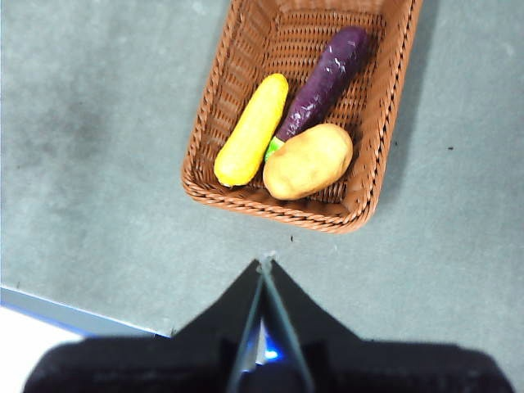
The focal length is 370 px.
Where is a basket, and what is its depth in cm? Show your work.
Position in the image: (246, 196)
Endpoints: (207, 79), (395, 121)
Size in pixels = √((395 - 207)² + (121 - 79)²) = 193 px
Actual size ≈ 19.5 cm
Depth = focal length · actual size / size in pixels = 370 · 19.5 / 193 = 37.4 cm
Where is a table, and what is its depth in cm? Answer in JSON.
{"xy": [98, 163], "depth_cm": 47.1}
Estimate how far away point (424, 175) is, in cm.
37.9
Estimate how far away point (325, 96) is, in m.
0.374
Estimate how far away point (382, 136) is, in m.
0.337
